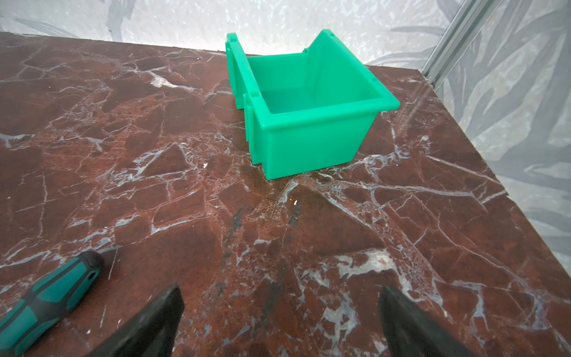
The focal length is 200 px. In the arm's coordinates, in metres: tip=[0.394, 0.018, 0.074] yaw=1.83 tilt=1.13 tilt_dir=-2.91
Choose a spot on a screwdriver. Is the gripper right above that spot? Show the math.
Screwdriver: at (54, 295)
Going straight down, the gripper lands at: (270, 312)
Error right in the image ≈ -0.133 m
Error up in the image ≈ 0.005 m
Image right, in the arm's axes = (cos(yaw), sin(yaw)) = (cos(1.83), sin(1.83)) = (-0.256, 0.967)
Image up, in the arm's axes = (-sin(yaw), cos(yaw)) = (-0.967, -0.256)
Move = error right * image right + error up * image up = -0.133 * (-0.256, 0.967) + 0.005 * (-0.967, -0.256) = (0.029, -0.130) m
Goal = tip + move = (0.394, 0.018) + (0.029, -0.130) = (0.423, -0.112) m
Length of the move = sqrt(0.029^2 + (-0.130)^2) = 0.133 m
Lined up (within 0.02 m)? 0.133 >= 0.02, so no
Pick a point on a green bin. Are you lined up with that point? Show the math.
Green bin: at (312, 98)
Going straight down, the gripper lands at: (270, 312)
Error right in the image ≈ 0.056 m
Error up in the image ≈ 0.249 m
Image right, in the arm's axes = (cos(yaw), sin(yaw)) = (cos(1.83), sin(1.83)) = (-0.256, 0.967)
Image up, in the arm's axes = (-sin(yaw), cos(yaw)) = (-0.967, -0.256)
Move = error right * image right + error up * image up = 0.056 * (-0.256, 0.967) + 0.249 * (-0.967, -0.256) = (-0.255, -0.010) m
Goal = tip + move = (0.394, 0.018) + (-0.255, -0.010) = (0.139, 0.008) m
Length of the move = sqrt((-0.255)^2 + (-0.010)^2) = 0.255 m
Lined up (within 0.02 m)? 0.255 >= 0.02, so no
